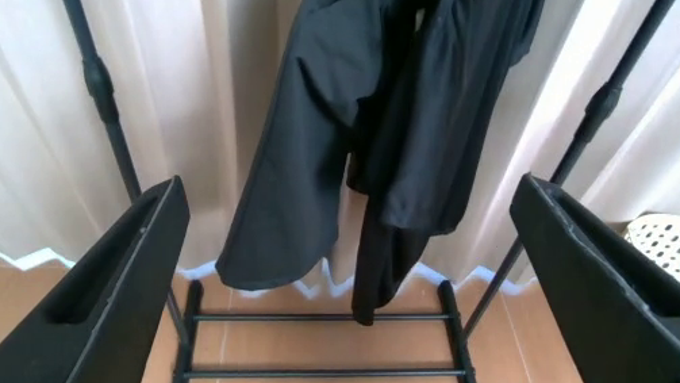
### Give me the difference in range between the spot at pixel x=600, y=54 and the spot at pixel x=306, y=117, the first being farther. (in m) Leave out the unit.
0.299

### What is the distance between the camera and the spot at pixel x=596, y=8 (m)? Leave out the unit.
0.763

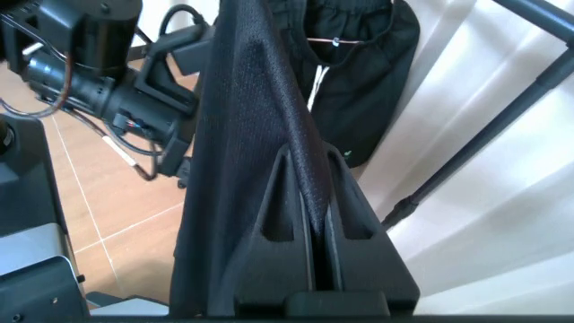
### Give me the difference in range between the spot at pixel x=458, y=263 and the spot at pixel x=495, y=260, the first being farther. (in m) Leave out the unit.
0.110

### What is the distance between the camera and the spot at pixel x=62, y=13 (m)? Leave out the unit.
0.235

